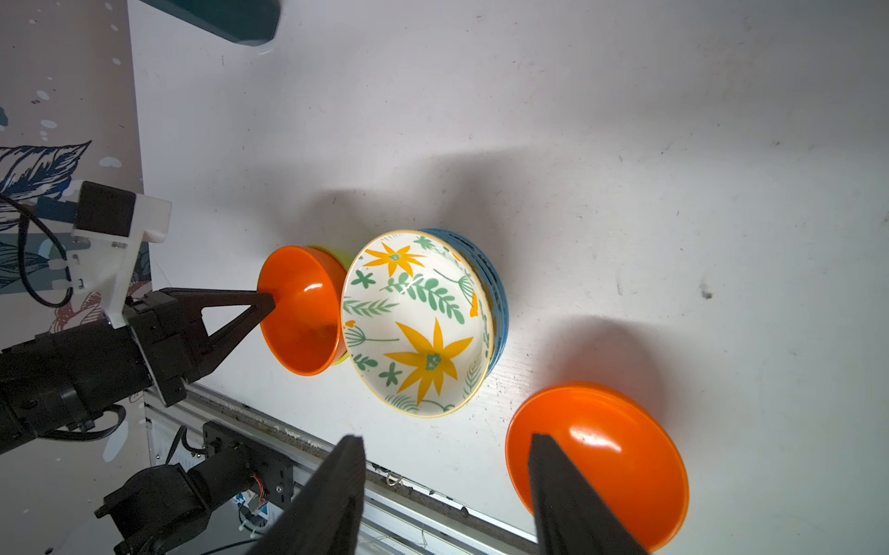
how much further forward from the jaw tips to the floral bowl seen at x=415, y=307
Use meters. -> 0.162 m
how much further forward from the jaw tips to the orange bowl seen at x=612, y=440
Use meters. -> 0.097 m
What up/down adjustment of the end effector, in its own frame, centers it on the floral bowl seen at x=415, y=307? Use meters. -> 0.053 m down
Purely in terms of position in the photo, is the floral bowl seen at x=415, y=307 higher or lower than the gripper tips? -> higher
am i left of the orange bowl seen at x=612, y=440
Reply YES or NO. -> YES
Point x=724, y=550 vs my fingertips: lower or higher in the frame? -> lower
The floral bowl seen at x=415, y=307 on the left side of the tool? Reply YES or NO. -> YES
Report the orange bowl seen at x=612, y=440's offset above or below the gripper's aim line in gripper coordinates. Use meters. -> 0.121 m down
